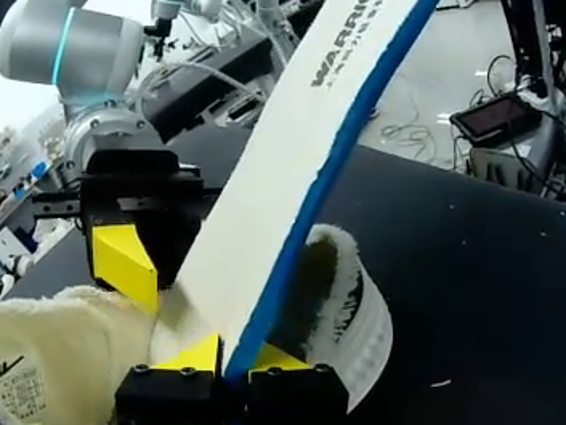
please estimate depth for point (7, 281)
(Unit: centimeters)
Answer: Point (7, 281) is at a depth of 101.5 cm.
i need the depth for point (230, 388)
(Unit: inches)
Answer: The z-distance from the camera to point (230, 388) is 3.6 in.
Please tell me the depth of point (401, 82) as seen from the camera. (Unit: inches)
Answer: Seen from the camera, point (401, 82) lies at a depth of 84.2 in.
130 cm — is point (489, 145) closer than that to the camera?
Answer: Yes
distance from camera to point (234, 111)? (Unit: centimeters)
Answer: From the viewpoint of this photo, point (234, 111) is 219.8 cm away.
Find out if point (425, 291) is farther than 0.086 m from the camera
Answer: Yes
